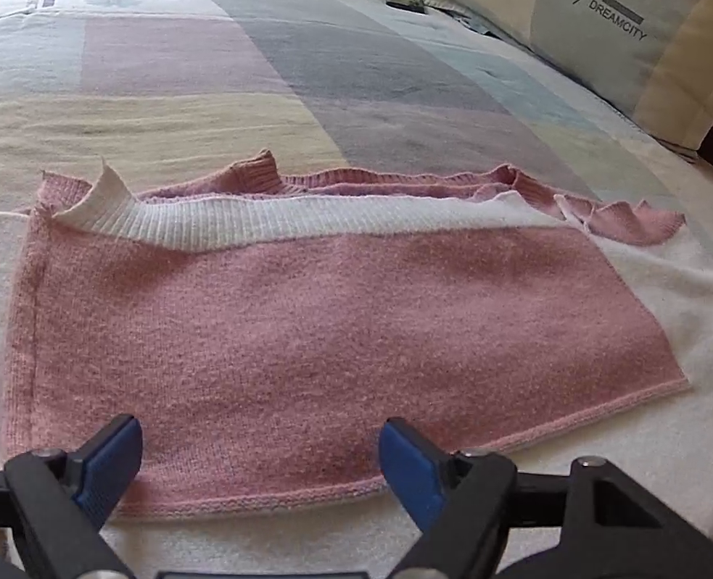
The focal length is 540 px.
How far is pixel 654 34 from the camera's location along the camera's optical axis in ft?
2.238

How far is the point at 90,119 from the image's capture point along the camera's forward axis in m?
0.322

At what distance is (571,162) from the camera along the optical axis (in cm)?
47.2

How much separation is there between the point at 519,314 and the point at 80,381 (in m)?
0.182

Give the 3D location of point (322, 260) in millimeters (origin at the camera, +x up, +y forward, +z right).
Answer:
(12, 224, -14)

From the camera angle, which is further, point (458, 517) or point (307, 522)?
point (307, 522)

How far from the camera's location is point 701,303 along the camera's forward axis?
30.0cm

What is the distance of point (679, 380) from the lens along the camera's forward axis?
241 mm

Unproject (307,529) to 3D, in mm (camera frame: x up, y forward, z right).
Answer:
(-70, 147, -13)

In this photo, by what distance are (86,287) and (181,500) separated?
0.289 ft

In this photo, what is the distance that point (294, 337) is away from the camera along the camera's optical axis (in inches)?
7.49

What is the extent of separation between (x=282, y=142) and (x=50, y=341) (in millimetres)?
223

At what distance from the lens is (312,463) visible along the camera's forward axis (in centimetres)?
16.0

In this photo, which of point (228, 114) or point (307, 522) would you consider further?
point (228, 114)

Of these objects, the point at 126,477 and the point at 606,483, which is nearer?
the point at 606,483

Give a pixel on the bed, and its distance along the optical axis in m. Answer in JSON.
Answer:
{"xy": [194, 49], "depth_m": 0.470}

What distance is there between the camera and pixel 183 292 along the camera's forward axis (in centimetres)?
19.7
